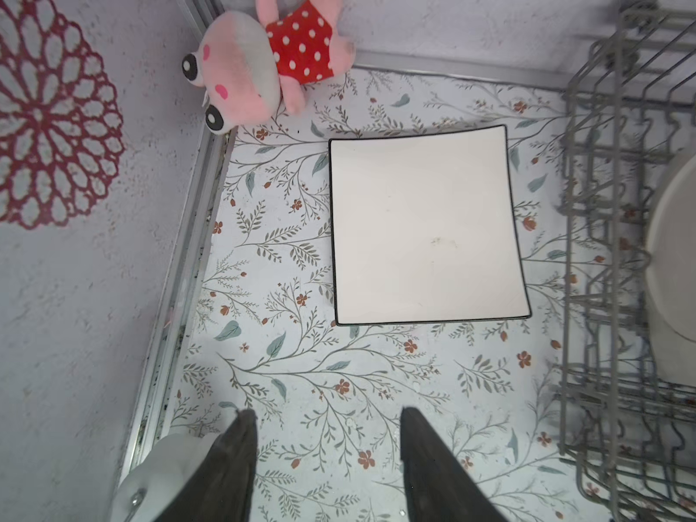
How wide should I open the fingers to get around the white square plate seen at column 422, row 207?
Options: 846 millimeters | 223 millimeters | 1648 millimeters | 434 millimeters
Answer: 223 millimeters
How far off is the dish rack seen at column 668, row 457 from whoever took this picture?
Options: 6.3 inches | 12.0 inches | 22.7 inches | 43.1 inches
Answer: 12.0 inches
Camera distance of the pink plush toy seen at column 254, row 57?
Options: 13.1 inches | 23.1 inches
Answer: 13.1 inches
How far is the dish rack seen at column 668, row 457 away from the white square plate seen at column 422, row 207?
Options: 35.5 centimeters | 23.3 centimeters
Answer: 35.5 centimeters
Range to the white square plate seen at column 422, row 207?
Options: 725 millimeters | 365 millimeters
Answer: 365 millimeters
